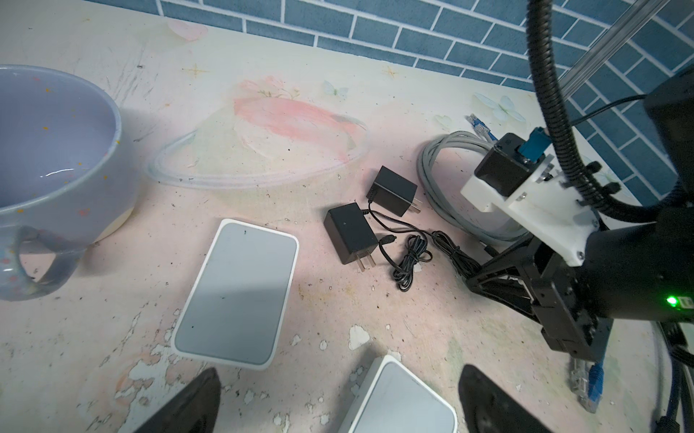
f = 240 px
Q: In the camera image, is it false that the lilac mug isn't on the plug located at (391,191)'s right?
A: No.
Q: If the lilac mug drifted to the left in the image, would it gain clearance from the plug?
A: Yes.
